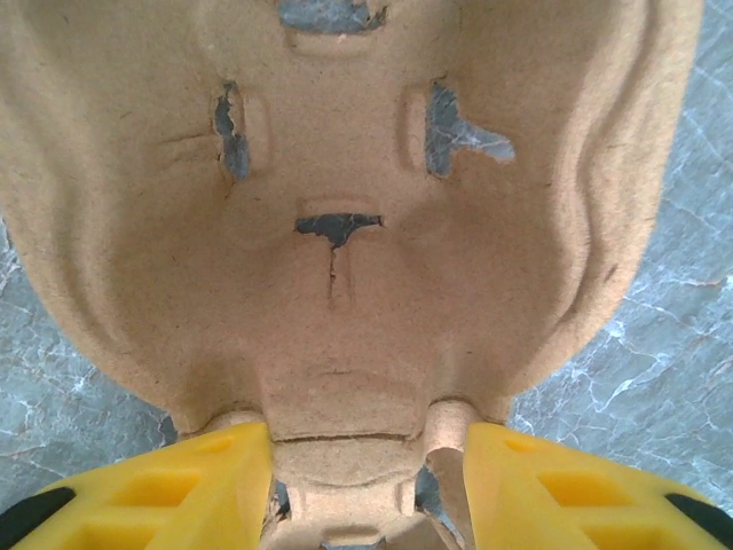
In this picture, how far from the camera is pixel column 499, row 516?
2.8 inches
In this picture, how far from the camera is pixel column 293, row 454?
3.4 inches
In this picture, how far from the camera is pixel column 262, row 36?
3.7 inches
